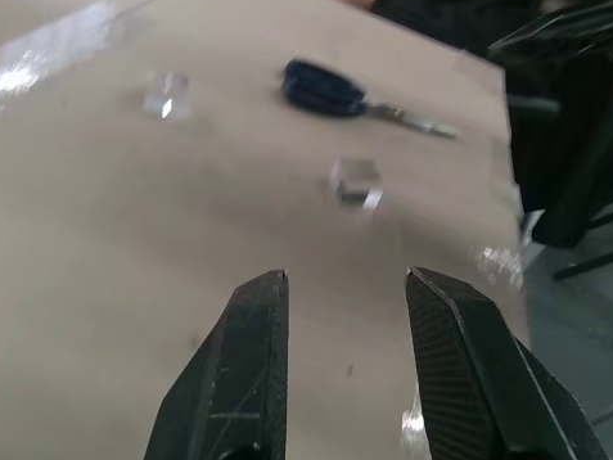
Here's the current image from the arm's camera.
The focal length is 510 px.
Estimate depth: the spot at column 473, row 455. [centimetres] 6.2 centimetres.
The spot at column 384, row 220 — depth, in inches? 12.8 inches.
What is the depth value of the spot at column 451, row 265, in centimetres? 31.3 centimetres.
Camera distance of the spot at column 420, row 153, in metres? 0.411 metres.
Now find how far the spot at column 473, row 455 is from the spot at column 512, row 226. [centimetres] 33.4 centimetres.
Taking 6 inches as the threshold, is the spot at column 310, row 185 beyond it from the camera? Yep.
